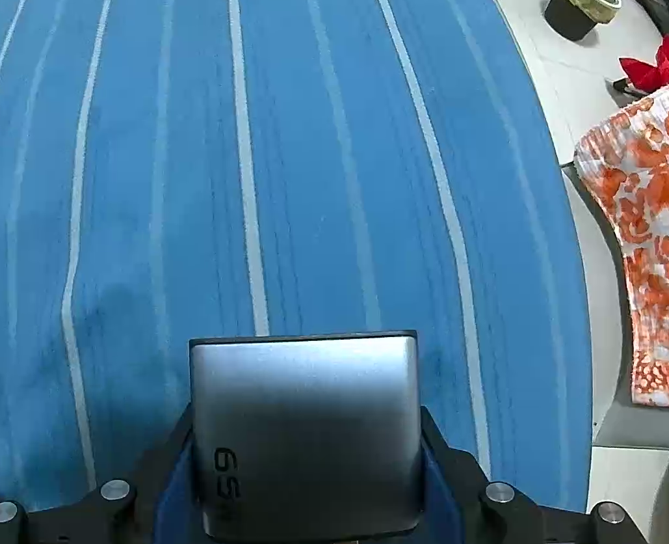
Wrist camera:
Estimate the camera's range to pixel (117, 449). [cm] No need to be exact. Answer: about 11 cm
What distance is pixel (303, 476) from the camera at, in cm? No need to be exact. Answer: about 9 cm
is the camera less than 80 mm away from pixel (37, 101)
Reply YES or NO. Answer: NO
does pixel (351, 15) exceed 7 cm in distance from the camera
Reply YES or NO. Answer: YES
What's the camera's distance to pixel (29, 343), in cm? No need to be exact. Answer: about 12 cm
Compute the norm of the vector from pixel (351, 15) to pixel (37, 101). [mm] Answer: about 151 mm
